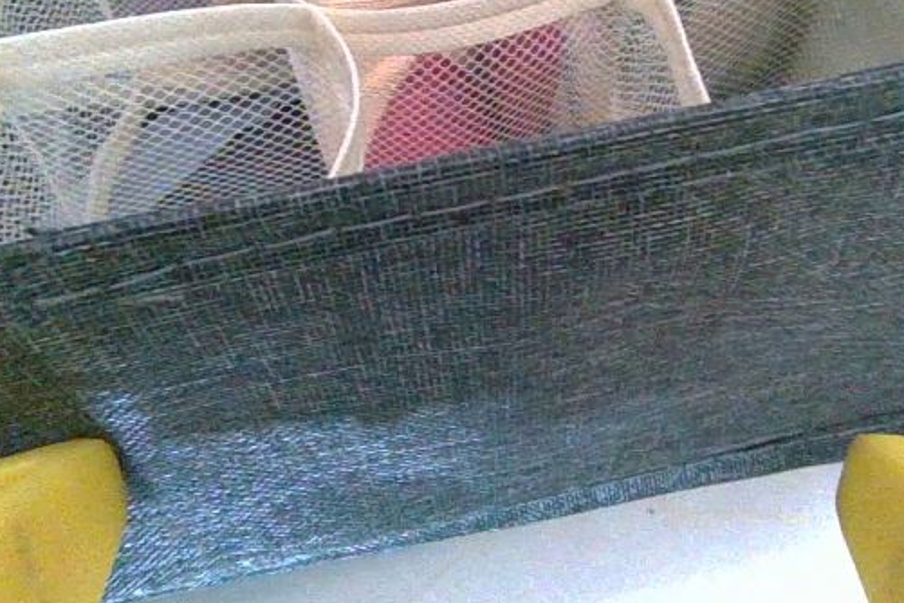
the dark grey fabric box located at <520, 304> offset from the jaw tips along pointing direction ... 0.7 centimeters
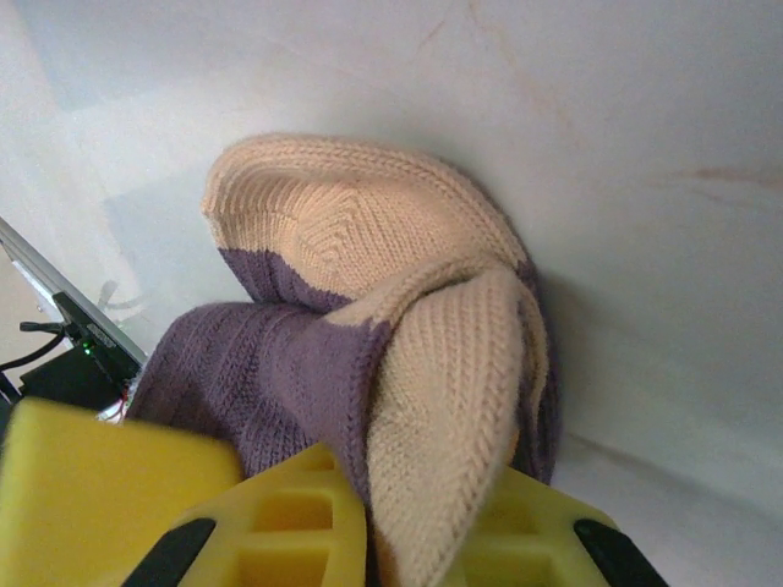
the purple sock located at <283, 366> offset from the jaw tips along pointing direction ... 0.9 centimeters
